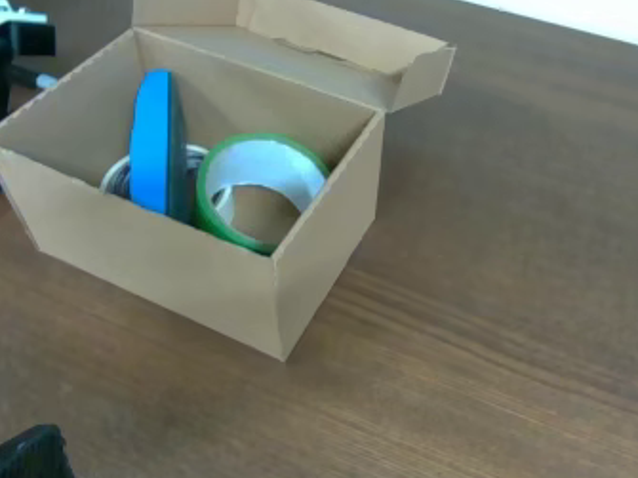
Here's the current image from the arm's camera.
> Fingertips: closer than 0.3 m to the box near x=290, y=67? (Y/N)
N
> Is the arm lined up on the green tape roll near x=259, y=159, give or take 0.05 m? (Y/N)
N
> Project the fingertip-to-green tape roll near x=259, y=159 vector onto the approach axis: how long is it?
0.322 m
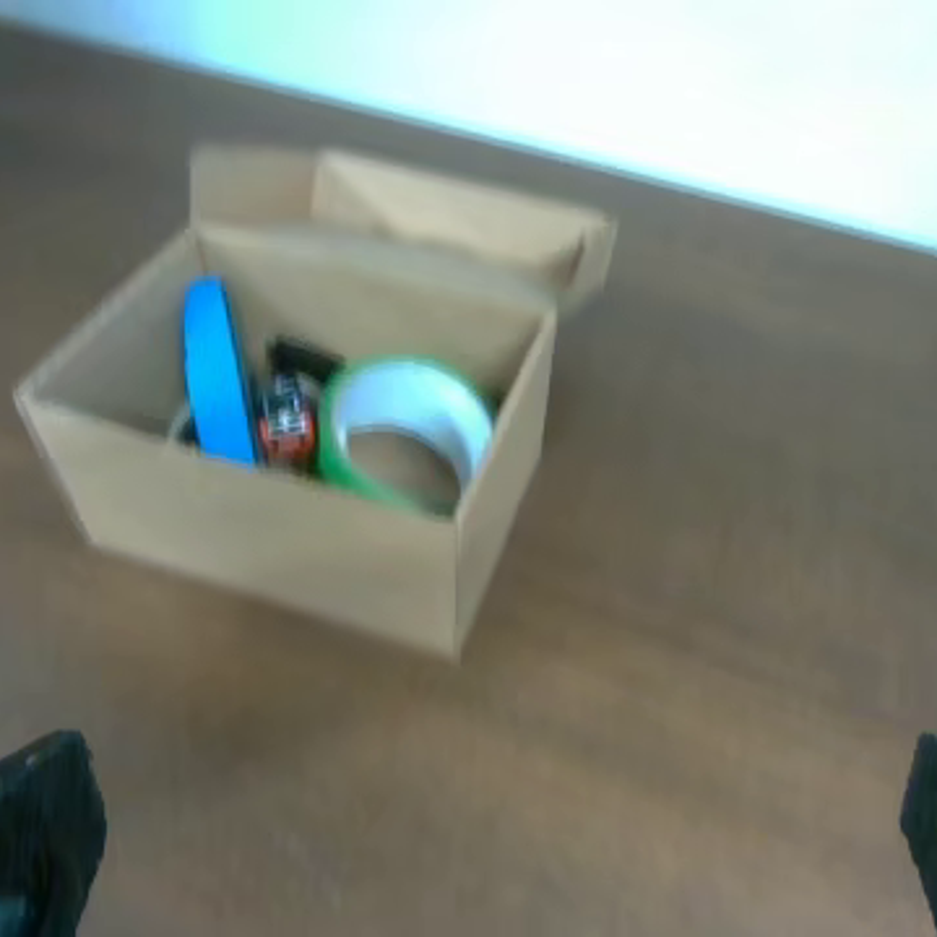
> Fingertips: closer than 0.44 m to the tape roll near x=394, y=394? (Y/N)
Y
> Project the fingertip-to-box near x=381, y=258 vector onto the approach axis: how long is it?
0.373 m
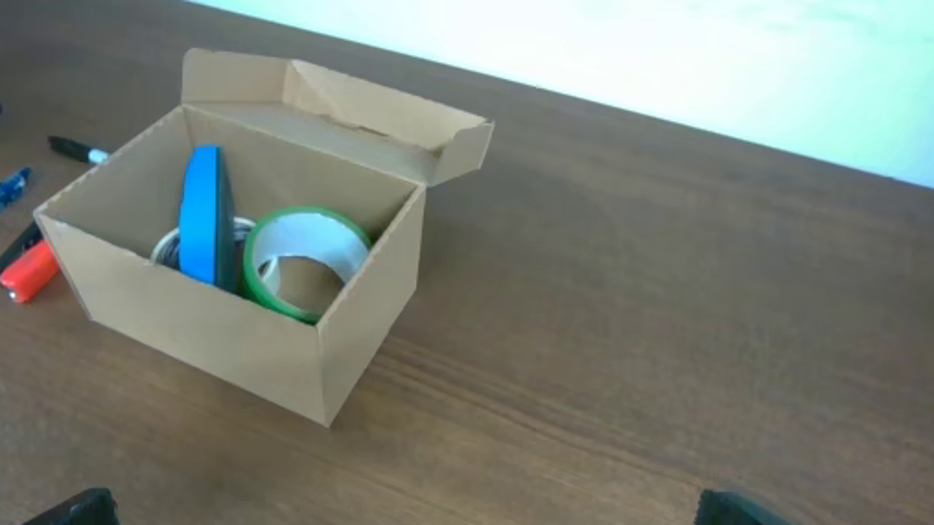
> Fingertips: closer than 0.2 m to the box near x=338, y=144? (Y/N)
N
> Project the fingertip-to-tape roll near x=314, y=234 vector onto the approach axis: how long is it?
0.326 m
